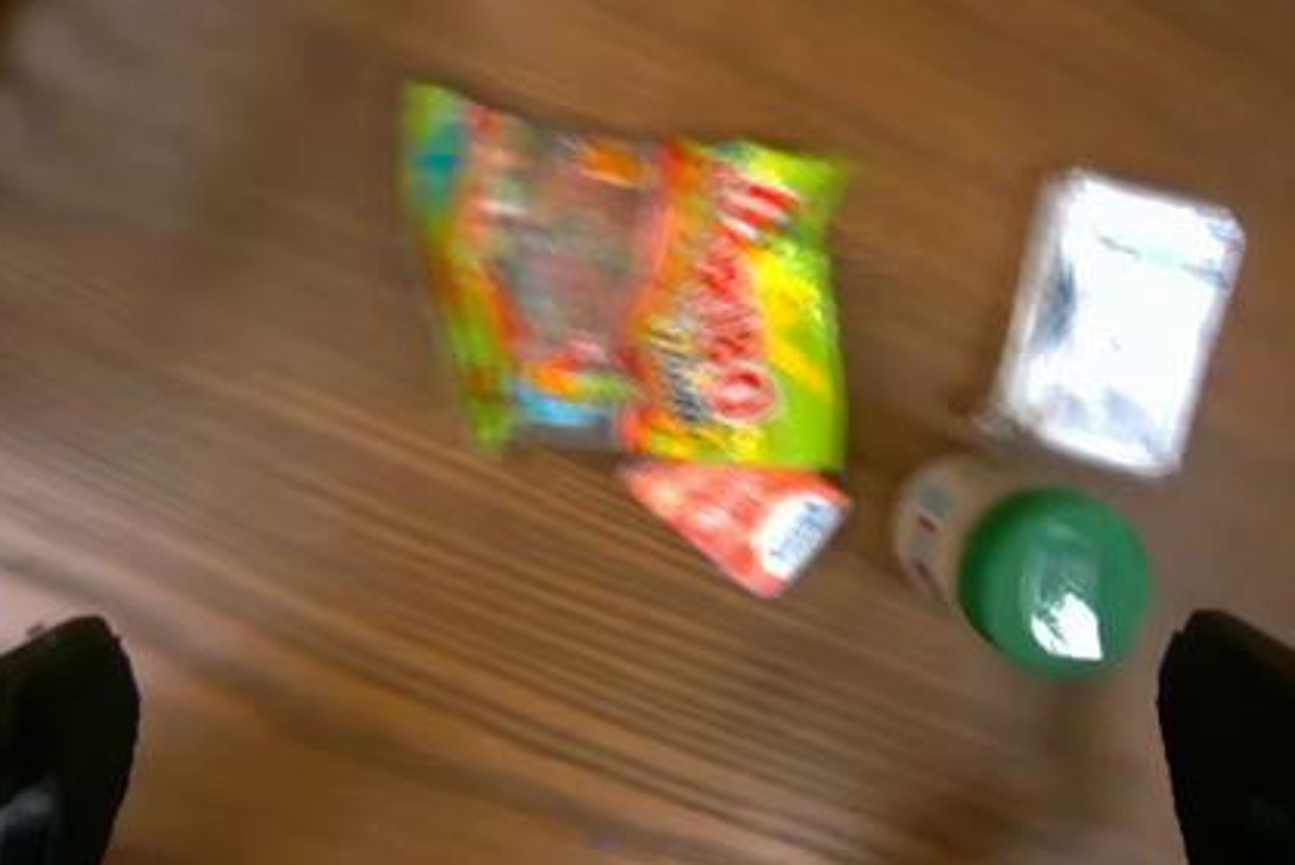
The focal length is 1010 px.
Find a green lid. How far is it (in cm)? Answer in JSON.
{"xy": [1054, 562], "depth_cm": 34.9}
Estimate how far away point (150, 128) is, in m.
0.382
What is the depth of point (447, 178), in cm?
37.4
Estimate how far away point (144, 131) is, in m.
0.382
